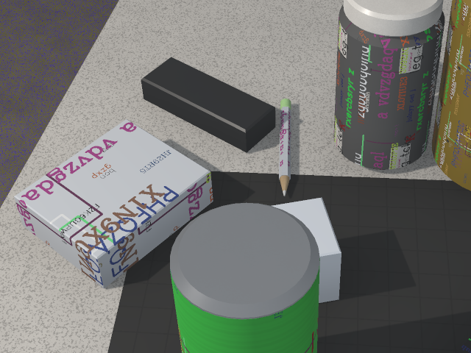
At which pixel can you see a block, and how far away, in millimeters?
[209,104], 635 millimeters

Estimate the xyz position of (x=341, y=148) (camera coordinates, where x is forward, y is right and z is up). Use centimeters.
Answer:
(61.4, 7.0, 1.8)

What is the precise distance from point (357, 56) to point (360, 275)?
0.425ft

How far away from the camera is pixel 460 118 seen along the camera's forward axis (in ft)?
1.835

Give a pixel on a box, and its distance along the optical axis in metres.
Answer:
(115, 201), 0.562 metres

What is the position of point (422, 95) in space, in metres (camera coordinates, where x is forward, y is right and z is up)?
(0.569, 0.114, 0.050)

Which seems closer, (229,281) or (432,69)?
(229,281)

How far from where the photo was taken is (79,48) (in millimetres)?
1761

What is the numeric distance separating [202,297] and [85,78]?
0.343 meters

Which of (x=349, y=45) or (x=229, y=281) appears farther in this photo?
(x=349, y=45)

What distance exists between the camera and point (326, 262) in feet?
1.676

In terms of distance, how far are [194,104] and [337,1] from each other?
18.5 centimetres

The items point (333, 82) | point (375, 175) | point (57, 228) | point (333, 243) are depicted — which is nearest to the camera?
point (333, 243)

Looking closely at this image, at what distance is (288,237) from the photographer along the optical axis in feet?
1.349

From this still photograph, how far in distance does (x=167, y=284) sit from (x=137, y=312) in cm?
2.6

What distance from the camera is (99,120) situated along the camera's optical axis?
660 millimetres

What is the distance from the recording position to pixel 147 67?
27.61 inches

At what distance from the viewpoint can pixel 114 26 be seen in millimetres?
741

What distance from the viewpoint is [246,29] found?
2.395 feet
